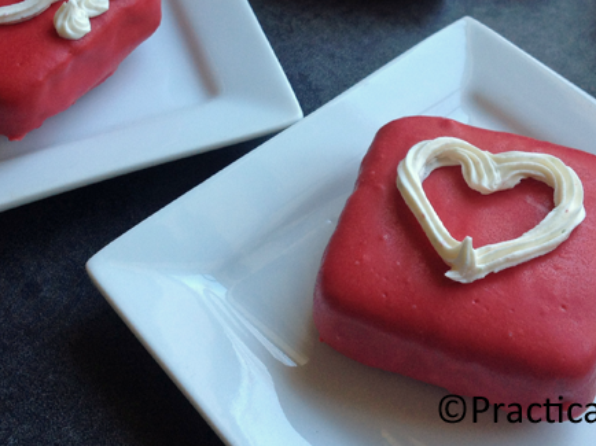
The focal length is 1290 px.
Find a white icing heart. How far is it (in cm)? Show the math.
Position in the image: (489, 183)
Edges: (397, 184), (581, 220)
Size in the image = sqrt((581 - 397)^2 + (220 - 184)^2) = 187 px
True size ≈ 4.6 cm
Depth = focal length * true size / size in the image = 1290 * 4.6 / 187 = 31.7 cm
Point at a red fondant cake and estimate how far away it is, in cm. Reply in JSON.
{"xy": [492, 309], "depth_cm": 29.9}
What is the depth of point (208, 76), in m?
0.383
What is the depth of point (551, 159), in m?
0.323
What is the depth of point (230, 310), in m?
0.326
